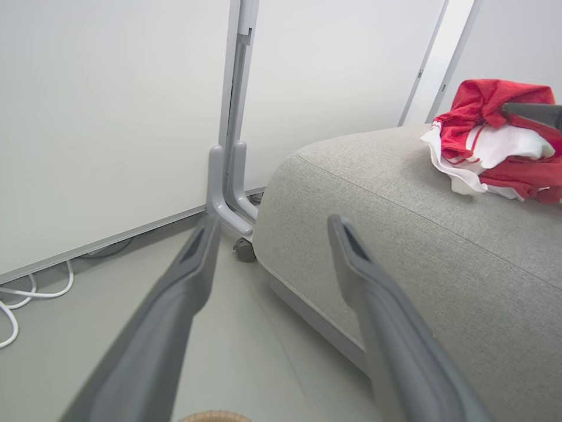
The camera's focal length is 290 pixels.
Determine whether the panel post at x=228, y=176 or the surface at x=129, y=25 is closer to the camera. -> The surface at x=129, y=25.
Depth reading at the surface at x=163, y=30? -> 47.5 centimetres.
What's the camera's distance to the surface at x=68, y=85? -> 41.6 centimetres.
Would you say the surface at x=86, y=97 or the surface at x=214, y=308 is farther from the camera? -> The surface at x=214, y=308.
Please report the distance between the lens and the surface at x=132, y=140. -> 52.9 centimetres.
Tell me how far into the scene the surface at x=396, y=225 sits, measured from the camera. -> 35.7 centimetres.
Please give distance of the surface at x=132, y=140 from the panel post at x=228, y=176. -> 28.3 centimetres.
